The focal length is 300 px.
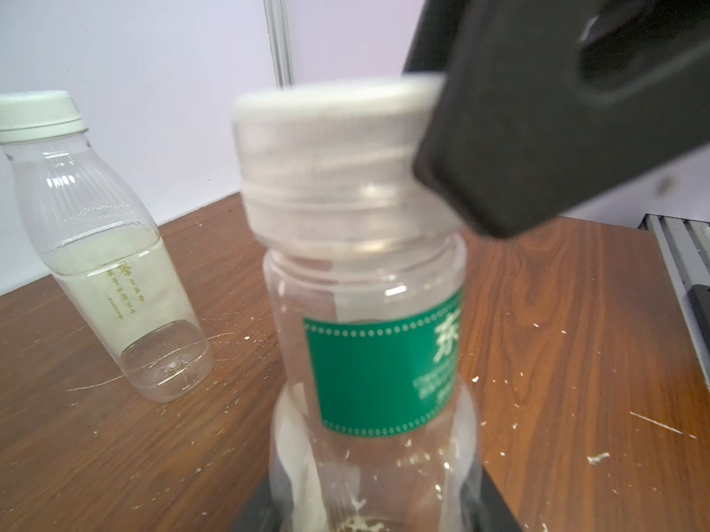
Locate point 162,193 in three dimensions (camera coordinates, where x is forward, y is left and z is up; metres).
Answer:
(0.538, 0.341, 0.117)

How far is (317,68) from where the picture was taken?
0.651 m

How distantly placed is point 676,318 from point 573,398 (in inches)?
6.86

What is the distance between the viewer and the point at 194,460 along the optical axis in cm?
20.0

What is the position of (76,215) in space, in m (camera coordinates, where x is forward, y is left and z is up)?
(0.171, 0.157, 0.026)

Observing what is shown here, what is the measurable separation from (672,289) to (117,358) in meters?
0.546

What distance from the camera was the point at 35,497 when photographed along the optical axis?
183mm

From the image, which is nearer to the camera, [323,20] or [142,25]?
[142,25]

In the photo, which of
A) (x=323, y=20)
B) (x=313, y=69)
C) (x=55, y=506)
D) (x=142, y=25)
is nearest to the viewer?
(x=55, y=506)

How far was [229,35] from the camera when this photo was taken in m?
0.586

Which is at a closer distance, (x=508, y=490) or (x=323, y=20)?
(x=508, y=490)

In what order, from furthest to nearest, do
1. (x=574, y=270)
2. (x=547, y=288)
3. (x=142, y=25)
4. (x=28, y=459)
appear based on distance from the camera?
(x=142, y=25) → (x=574, y=270) → (x=547, y=288) → (x=28, y=459)

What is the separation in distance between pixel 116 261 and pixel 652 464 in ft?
1.215

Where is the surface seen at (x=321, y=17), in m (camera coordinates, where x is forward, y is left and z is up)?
(0.606, 0.065, 0.440)

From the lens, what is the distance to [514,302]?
1.066ft

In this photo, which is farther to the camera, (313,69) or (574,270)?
(313,69)

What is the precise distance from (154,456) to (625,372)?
38.0 cm

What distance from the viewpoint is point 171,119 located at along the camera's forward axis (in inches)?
20.82

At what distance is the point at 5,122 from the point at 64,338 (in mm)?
246

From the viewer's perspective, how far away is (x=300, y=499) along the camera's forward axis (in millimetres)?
69

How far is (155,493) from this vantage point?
0.184m

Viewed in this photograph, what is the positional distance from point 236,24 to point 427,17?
687 mm

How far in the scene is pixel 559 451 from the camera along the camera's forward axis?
0.652ft
